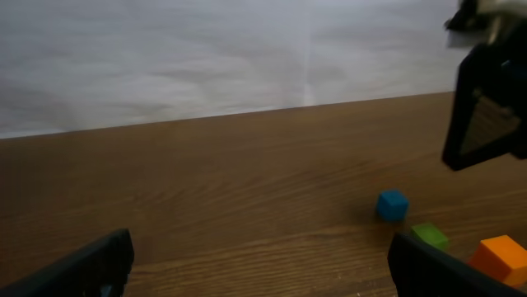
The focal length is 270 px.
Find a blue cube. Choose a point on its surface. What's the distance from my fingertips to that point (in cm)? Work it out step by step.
Where the fingertips would meet: at (258, 248), depth ≈ 9.6 cm
Blue cube: at (392, 203), depth ≈ 32.7 cm
Ahead = object depth − fingertip depth = 32.7 − 9.6 = 23.1 cm
Right of the fingertips ≈ 16.6 cm
Down from the fingertips ≈ 3.1 cm
Distance = √(ahead² + right² + down²) = √(23.1² + 16.6² + 3.1²) = 28.6 cm
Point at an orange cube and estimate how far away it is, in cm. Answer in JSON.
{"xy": [498, 259], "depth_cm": 21.7}
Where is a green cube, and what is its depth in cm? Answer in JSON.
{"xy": [425, 231], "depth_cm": 29.1}
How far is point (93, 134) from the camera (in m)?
0.573
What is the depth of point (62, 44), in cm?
50.5
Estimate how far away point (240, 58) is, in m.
0.590
